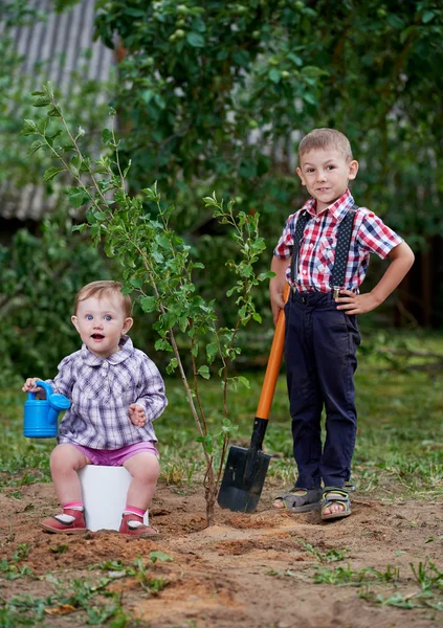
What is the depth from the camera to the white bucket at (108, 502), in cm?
327.0
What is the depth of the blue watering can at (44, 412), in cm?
325.4
